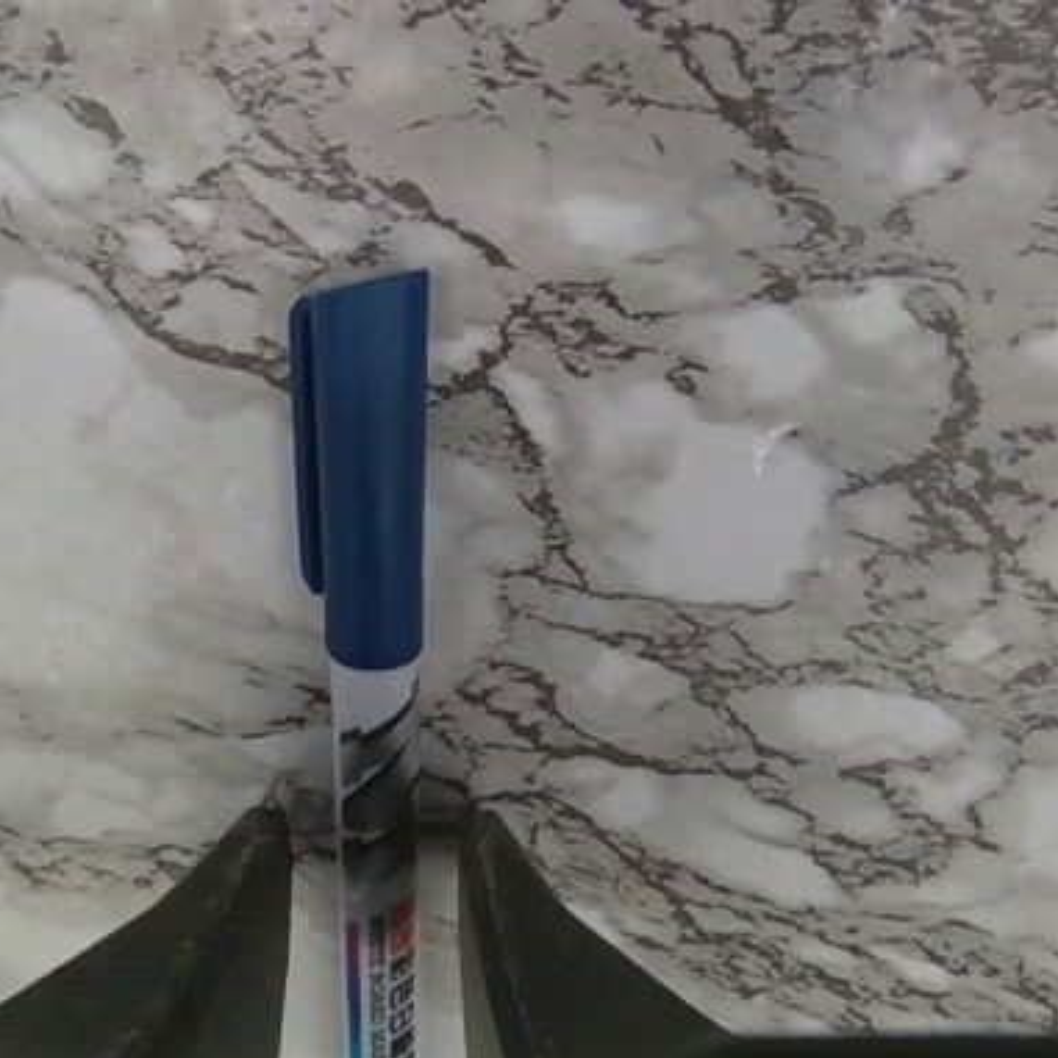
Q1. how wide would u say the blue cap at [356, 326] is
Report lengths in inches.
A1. about 0.6 inches

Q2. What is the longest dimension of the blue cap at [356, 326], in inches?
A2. about 1.6 inches

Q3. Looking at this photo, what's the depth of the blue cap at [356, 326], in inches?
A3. about 4.6 inches

